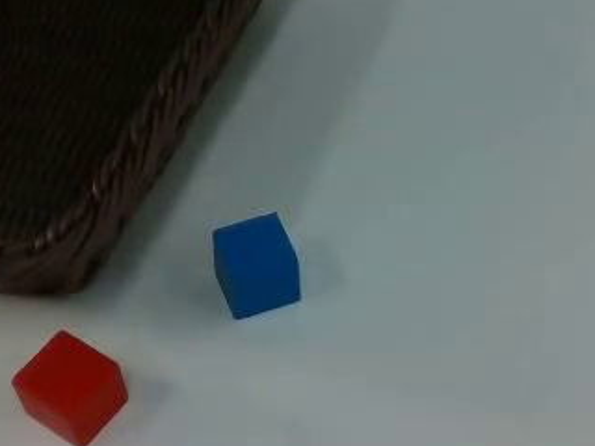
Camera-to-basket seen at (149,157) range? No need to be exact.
about 19 inches

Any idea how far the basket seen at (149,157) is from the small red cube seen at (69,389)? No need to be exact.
about 4 inches

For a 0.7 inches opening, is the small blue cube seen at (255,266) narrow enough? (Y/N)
N

